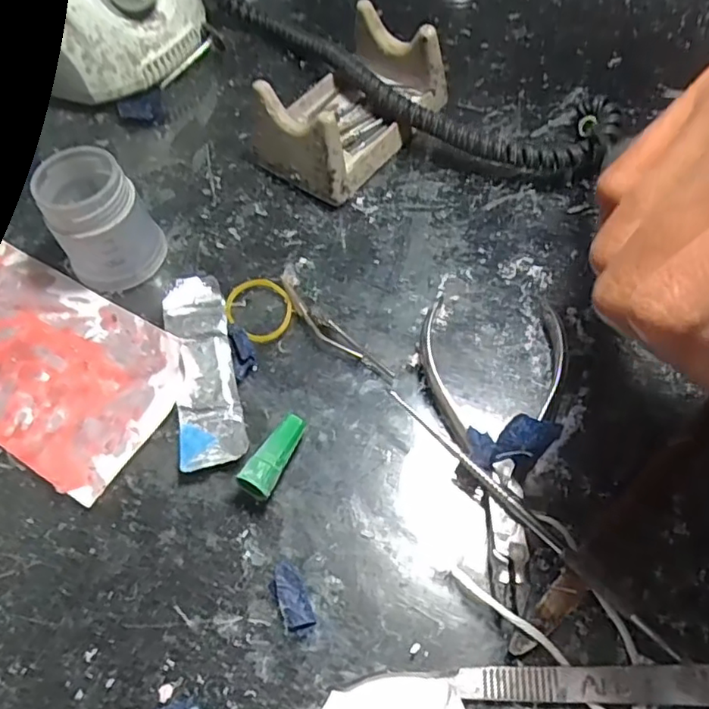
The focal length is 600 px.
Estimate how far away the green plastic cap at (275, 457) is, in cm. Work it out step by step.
Edge pixels: (302, 419), (247, 492)
Physical size ≈ 3.5 cm
Size in the image = √((302 − 247)² + (492 − 419)²) = 91 px
Depth = focal length × physical size / size in the image = 600 × 3.5 / 91 = 23.1 cm
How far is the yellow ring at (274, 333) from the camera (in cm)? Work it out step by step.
Edge pixels: (225, 311), (294, 311)
Physical size ≈ 3.1 cm
Size in the image = 294 − 225 = 69 px
Depth = focal length × physical size / size in the image = 600 × 3.1 / 69 = 27.0 cm
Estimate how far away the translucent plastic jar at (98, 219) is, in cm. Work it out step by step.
Edge pixels: (55, 152), (138, 285)
Physical size ≈ 7.1 cm
Size in the image = √((138 − 55)² + (285 − 152)²) = 157 px
Depth = focal length × physical size / size in the image = 600 × 7.1 / 157 = 27.1 cm
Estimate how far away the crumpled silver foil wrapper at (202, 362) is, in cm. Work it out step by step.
Edge pixels: (194, 275), (215, 466)
Physical size ≈ 8.0 cm
Size in the image = √((215 − 194)² + (466 − 275)²) = 192 px
Depth = focal length × physical size / size in the image = 600 × 8.0 / 192 = 25.0 cm
